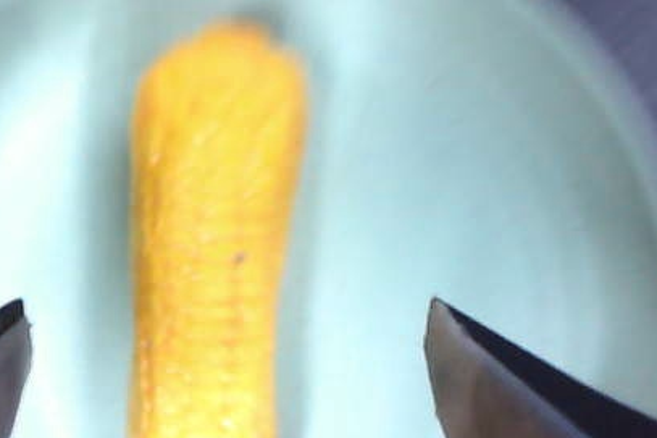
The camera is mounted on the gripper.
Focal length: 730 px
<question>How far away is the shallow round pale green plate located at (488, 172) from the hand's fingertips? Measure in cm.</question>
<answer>8.8 centimeters</answer>
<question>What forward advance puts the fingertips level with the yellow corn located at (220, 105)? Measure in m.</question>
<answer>0.027 meters</answer>
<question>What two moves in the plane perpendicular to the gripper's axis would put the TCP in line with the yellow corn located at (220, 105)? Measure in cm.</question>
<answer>0.2 centimeters to the left, 3.3 centimeters up</answer>
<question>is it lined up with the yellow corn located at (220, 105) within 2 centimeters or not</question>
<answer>no</answer>
